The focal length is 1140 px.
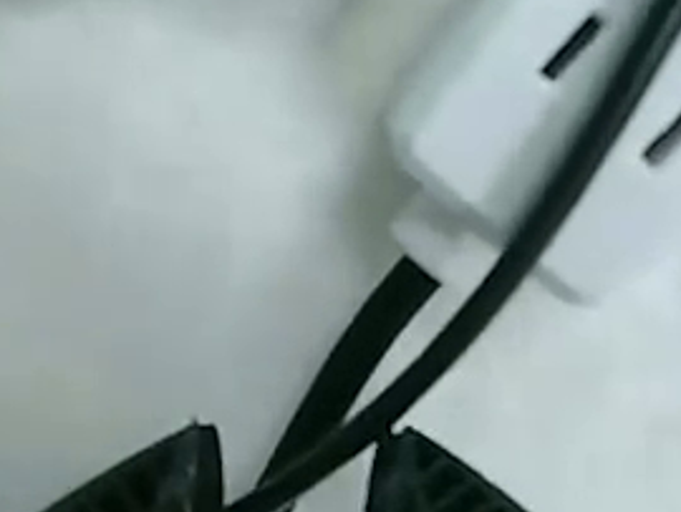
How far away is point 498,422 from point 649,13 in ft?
0.17

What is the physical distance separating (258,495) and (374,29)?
0.171 ft

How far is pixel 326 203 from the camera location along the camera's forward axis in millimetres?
129

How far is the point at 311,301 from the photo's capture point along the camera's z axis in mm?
133

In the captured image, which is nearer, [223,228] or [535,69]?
[535,69]

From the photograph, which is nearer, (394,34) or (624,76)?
(624,76)

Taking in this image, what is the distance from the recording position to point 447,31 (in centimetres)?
12.3

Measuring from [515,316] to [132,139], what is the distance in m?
0.05

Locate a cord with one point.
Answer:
(336, 417)

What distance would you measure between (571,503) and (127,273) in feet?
0.19

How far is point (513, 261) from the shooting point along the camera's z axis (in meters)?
0.11

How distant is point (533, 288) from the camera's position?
0.427 feet

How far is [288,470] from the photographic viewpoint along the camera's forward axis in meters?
0.12

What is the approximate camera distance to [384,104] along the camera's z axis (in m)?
0.13

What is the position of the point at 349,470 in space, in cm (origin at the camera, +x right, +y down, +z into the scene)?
(0.1, 2.6, 13.8)

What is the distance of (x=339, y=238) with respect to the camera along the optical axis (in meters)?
0.13

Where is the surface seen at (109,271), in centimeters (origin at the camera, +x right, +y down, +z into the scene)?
(-2.7, 0.2, 13.3)
